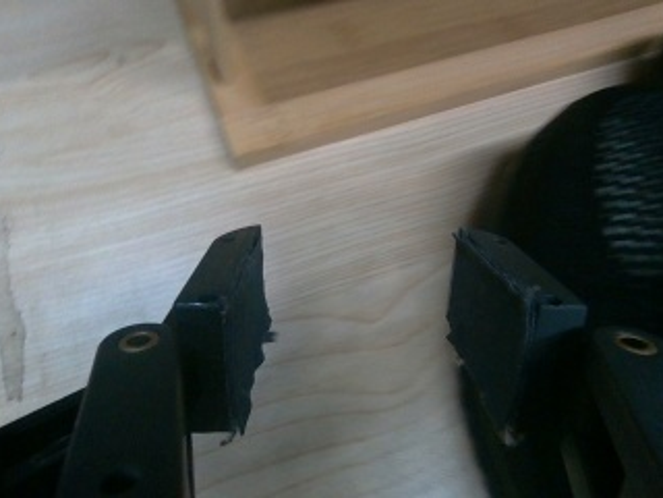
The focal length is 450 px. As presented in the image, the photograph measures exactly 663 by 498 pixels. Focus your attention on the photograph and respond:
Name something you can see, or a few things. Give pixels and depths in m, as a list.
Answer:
- black shoe [632, 187]: 0.145 m

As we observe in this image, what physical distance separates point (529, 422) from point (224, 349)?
0.175 ft

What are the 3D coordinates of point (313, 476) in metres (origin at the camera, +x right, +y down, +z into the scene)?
(-0.006, 0.070, 0.138)

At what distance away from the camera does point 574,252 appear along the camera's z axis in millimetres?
135

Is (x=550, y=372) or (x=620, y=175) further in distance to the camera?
(x=620, y=175)

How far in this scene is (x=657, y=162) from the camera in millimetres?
149

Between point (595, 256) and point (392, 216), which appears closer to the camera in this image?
point (595, 256)

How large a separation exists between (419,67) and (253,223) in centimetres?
10.6

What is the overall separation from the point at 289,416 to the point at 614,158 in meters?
0.136

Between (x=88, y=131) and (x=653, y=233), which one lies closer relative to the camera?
(x=653, y=233)

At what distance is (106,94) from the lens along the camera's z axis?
0.193 m

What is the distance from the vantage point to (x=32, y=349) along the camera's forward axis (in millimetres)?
147

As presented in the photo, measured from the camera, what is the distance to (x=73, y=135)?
0.183 meters

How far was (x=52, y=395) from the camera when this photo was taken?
0.142m

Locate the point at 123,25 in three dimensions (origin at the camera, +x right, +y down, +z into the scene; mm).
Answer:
(-101, -108, 211)

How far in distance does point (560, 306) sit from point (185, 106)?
0.172m

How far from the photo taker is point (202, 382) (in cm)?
7.6

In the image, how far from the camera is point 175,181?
0.178m
